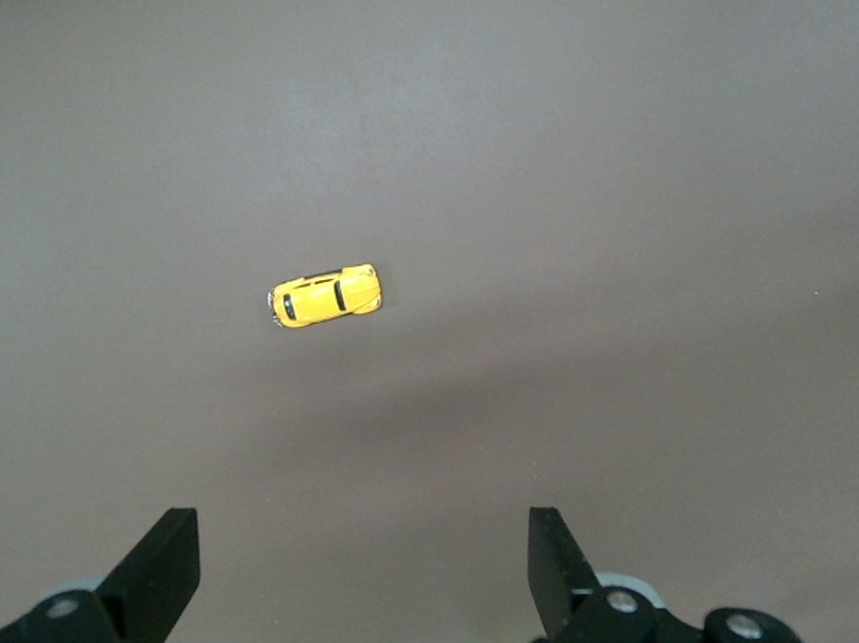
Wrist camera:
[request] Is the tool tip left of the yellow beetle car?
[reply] no
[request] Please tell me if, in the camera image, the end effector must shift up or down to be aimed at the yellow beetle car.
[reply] up
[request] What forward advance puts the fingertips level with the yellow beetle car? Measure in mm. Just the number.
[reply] 375
